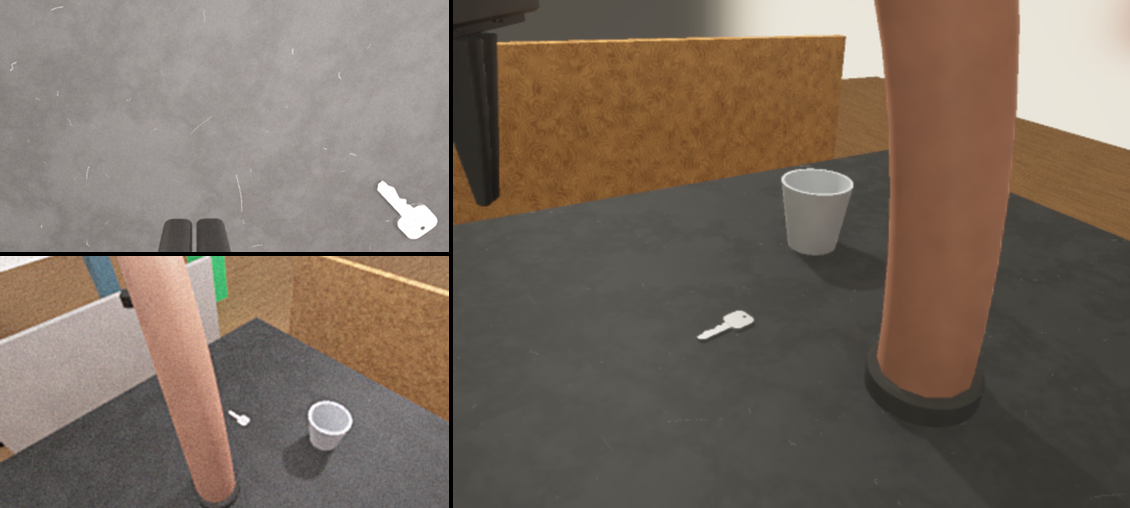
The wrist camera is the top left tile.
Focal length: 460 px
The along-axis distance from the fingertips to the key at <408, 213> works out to 167mm.
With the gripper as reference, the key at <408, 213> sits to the right.
